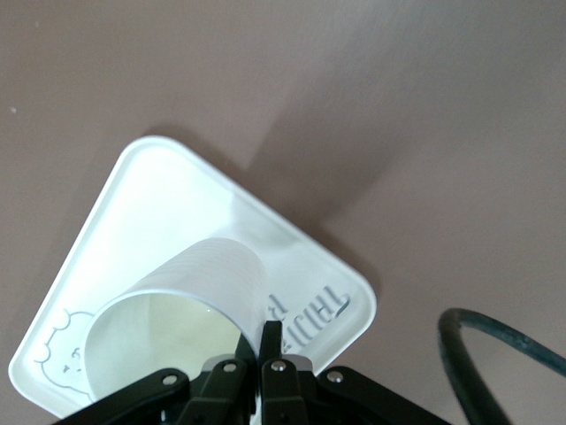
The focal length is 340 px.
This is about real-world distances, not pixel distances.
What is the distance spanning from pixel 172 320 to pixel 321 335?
144 millimetres

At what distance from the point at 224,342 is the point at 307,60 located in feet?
0.576

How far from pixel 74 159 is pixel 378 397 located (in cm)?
26.2

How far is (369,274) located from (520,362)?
144mm

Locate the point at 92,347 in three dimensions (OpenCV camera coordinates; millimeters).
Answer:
(-71, 49, 126)

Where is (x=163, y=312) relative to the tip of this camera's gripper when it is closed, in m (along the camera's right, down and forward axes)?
(-0.050, -0.011, 0.005)

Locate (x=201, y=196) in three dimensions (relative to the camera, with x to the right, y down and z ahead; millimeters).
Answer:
(-61, -13, 249)

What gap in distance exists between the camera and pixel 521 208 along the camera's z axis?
0.231 m

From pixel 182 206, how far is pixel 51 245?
128mm

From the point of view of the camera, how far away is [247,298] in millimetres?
140

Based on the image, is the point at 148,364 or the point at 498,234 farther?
the point at 498,234

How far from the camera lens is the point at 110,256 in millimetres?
276

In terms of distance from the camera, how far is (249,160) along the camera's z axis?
24.2 centimetres

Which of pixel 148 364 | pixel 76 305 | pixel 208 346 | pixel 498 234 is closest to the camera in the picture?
pixel 148 364

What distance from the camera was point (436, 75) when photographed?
0.211 meters

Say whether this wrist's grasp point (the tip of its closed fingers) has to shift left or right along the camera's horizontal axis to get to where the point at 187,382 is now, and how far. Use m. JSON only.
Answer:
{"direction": "left", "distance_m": 0.021}

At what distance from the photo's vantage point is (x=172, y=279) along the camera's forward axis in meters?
0.129

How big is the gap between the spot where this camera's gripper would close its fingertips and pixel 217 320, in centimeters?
3.8

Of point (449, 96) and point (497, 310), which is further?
point (497, 310)

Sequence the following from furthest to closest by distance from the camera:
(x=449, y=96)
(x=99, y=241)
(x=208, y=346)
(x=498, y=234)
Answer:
(x=99, y=241), (x=498, y=234), (x=449, y=96), (x=208, y=346)

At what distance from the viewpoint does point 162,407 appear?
0.101 meters

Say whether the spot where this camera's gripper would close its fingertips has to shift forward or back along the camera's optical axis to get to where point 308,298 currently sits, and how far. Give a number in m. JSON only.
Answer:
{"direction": "forward", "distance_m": 0.105}

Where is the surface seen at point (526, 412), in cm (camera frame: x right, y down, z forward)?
(20.3, 16.6, 28.5)

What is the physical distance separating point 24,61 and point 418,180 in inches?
11.23

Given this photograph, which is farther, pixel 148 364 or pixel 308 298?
pixel 308 298

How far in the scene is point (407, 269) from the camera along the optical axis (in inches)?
10.08

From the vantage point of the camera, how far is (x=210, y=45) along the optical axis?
8.66 inches
